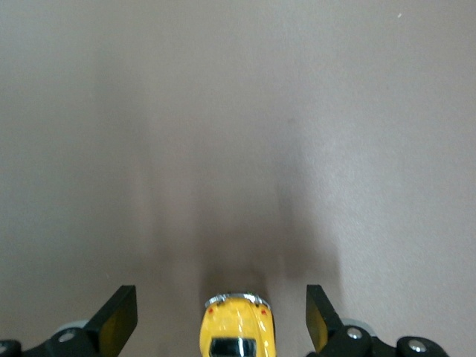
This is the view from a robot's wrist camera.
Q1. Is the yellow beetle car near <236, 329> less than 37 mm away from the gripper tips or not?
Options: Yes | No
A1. Yes

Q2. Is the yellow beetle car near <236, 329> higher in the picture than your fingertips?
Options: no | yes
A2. no

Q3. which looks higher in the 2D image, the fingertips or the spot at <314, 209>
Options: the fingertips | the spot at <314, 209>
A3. the spot at <314, 209>

